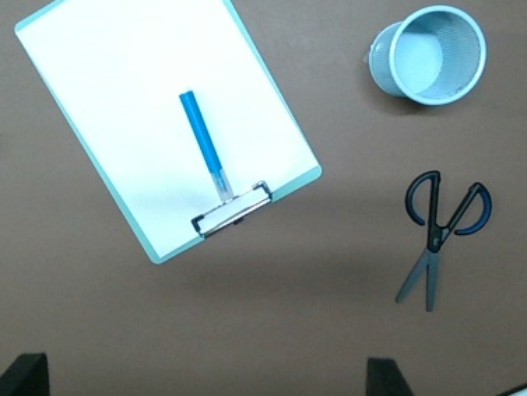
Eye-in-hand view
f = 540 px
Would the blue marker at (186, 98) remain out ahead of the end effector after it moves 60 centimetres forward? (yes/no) no
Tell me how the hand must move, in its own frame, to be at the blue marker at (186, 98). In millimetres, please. left: 52 millimetres, then up: 92 millimetres, then forward: 435 millimetres
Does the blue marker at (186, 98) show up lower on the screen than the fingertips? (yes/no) no
